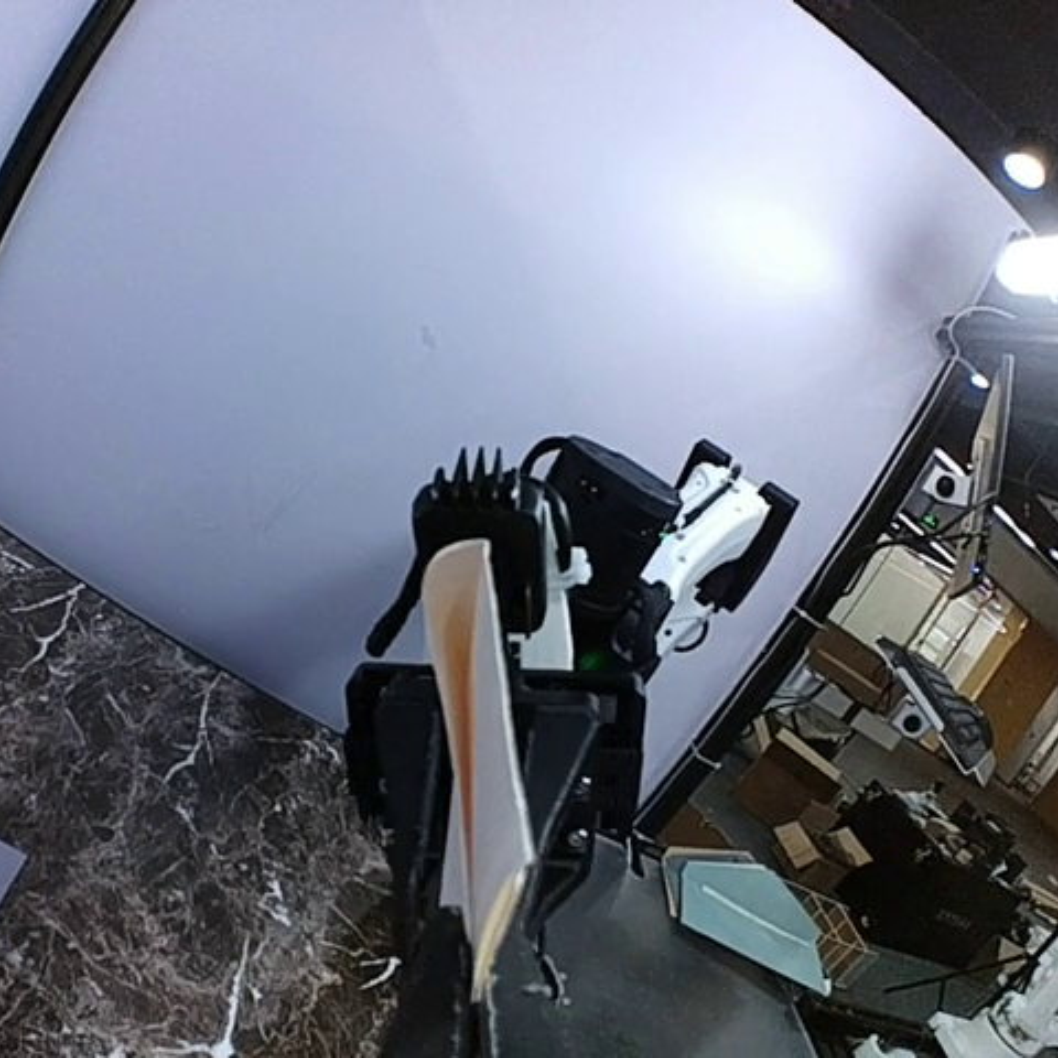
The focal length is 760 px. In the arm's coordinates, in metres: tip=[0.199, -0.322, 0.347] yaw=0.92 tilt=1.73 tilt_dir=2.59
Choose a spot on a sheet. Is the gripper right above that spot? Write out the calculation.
Sheet: at (472, 706)
Where the gripper would land: below the image
Offset right in the image ~ -0.014 m
Offset up in the image ~ 0.021 m
Image right, in the arm's axes = (cos(yaw), sin(yaw)) = (cos(0.92), sin(0.92)) = (0.606, 0.796)
Image up, in the arm's axes = (-sin(yaw), cos(yaw)) = (-0.796, 0.606)
Move = offset right * image right + offset up * image up = -0.014 * (0.606, 0.796) + 0.021 * (-0.796, 0.606) = (-0.025, 0.002) m
New position = tip + move = (0.199, -0.322) + (-0.025, 0.002) = (0.174, -0.320) m
Distance to move = sqrt((-0.025)**2 + 0.002**2) = 0.025 m
Lined up (within 0.02 m)? 0.025 >= 0.02, so no
